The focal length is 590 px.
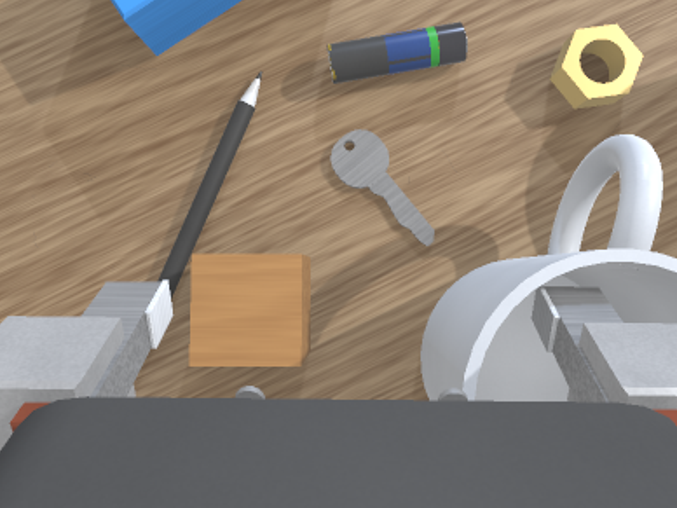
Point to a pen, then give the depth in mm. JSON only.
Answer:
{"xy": [210, 187], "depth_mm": 217}

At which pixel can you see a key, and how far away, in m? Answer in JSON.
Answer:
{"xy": [374, 177], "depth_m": 0.219}

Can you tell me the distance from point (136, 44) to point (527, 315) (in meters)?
0.18

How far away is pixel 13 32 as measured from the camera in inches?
9.00

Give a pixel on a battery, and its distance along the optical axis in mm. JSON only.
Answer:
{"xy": [398, 53], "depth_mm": 209}

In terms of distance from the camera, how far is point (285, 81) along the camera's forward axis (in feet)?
0.74

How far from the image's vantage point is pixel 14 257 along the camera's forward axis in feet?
0.74

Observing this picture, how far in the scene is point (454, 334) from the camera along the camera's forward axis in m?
0.16

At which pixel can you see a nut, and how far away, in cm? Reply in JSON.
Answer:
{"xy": [613, 56], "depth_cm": 21.4}

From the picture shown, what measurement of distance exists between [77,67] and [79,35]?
0.041 ft

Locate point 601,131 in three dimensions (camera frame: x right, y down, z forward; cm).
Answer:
(10.0, -4.6, 22.0)

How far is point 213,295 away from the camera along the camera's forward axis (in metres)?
0.19

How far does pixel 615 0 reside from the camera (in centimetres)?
22.1

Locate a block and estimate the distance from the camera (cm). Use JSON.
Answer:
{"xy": [250, 309], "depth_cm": 18.7}

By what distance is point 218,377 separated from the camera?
0.22 meters

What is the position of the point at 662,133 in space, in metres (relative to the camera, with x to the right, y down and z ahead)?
(0.123, -0.046, 0.219)

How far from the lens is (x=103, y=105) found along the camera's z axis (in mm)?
226
